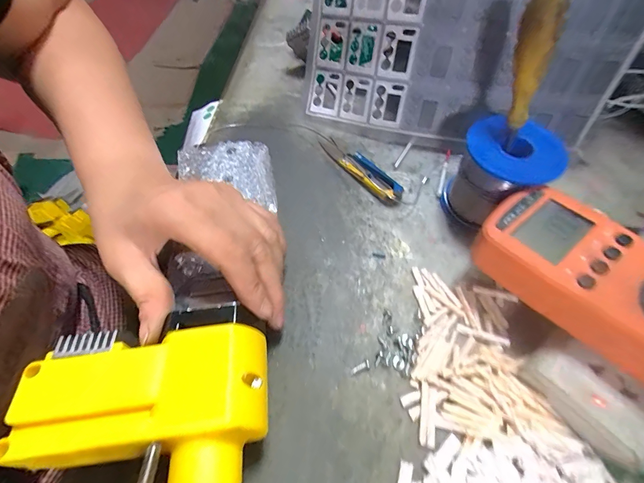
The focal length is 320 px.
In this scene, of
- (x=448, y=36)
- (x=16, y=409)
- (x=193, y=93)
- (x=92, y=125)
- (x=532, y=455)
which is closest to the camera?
(x=16, y=409)

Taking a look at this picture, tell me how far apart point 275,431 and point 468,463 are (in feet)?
0.355

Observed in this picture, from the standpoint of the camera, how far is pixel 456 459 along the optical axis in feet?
0.581

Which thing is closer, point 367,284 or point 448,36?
point 367,284

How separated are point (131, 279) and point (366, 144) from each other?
0.235m

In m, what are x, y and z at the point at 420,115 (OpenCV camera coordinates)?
(0.090, -0.116, 0.297)

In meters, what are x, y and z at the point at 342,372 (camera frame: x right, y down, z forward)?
(0.013, 0.083, 0.205)

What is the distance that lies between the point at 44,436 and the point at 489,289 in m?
0.264

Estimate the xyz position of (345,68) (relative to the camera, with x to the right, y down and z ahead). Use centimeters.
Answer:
(2.2, -16.3, 30.4)

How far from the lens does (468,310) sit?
223mm

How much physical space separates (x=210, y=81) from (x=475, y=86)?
2.062 metres

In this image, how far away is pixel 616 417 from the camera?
166mm

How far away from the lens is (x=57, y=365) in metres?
0.163

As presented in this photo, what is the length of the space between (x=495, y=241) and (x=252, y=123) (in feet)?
0.829

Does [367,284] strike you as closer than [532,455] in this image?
No

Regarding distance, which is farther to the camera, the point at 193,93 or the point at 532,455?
the point at 193,93

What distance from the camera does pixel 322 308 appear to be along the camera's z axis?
0.229 metres

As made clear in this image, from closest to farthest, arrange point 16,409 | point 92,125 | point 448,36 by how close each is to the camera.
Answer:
point 16,409
point 92,125
point 448,36

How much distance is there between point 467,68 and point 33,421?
1.172 ft

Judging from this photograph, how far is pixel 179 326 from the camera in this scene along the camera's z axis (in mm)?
172

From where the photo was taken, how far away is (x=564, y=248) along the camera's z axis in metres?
0.189

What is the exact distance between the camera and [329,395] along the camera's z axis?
0.198 metres

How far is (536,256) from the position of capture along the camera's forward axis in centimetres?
18.2
